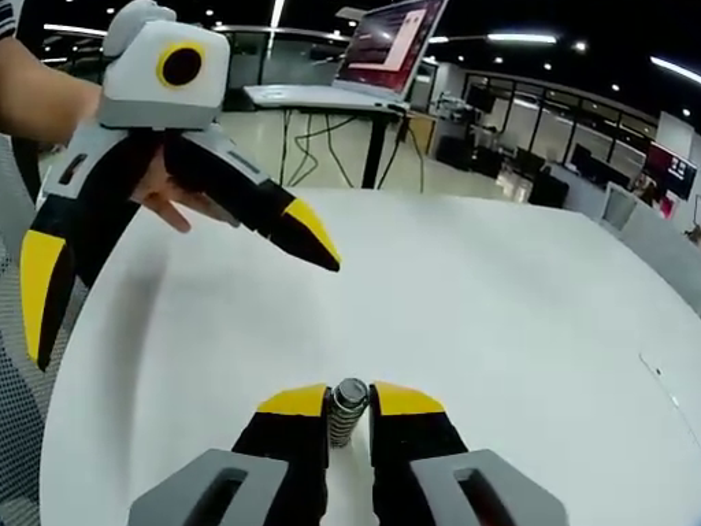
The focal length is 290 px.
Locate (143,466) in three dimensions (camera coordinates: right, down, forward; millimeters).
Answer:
(-108, 108, 94)

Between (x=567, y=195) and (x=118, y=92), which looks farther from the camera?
(x=567, y=195)

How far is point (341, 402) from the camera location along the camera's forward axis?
113 mm

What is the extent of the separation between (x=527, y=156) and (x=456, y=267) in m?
4.87

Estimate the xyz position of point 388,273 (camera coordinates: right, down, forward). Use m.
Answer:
(0.038, 0.010, 0.289)

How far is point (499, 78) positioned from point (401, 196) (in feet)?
18.59

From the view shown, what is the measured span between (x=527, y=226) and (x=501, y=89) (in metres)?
5.44

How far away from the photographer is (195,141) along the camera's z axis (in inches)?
5.89

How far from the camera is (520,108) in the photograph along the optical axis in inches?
156.36

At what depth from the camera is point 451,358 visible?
0.671 feet

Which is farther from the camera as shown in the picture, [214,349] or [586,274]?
[586,274]

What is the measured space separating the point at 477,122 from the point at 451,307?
510.1 cm

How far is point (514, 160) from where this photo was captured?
4.15 meters

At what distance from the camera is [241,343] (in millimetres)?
185

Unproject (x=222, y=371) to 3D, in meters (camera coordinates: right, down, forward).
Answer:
(-0.081, 0.070, 0.162)

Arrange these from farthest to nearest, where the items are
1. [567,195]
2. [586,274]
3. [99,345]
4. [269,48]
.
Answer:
[269,48] → [567,195] → [586,274] → [99,345]

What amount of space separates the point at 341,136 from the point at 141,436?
420.9 centimetres

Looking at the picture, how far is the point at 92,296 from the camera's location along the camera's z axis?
177 millimetres

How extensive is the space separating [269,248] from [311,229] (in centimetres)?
13.5

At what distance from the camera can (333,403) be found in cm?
11.3

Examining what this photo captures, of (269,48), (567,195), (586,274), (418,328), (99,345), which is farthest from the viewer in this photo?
(269,48)

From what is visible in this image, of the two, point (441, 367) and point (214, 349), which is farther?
point (441, 367)

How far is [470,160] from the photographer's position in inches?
168.45
